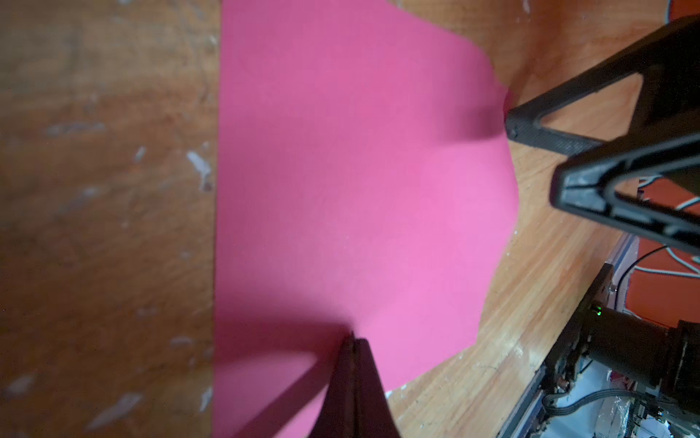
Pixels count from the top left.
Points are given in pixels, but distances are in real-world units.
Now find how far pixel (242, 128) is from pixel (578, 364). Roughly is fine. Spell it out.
Sixteen inches.
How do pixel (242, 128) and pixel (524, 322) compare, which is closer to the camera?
Pixel (242, 128).
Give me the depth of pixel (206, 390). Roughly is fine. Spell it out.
Three inches.
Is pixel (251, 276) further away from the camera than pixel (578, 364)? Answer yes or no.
No.
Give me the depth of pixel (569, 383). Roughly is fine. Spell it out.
Eleven inches.
